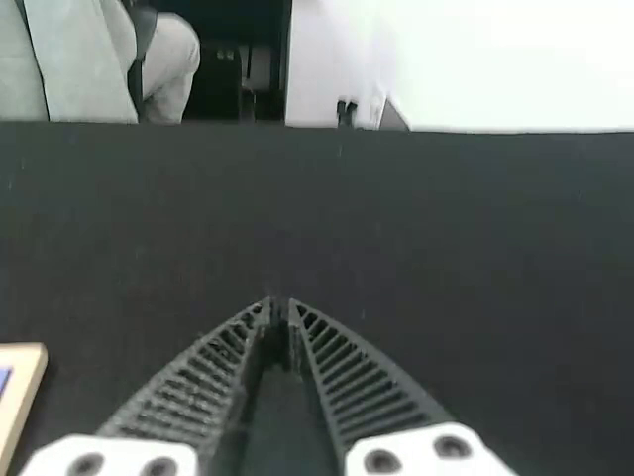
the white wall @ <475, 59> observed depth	1.027 m
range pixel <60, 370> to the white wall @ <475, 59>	1.051 m
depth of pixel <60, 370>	0.221 m
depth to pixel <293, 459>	0.196 m
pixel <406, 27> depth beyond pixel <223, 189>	0.911 m
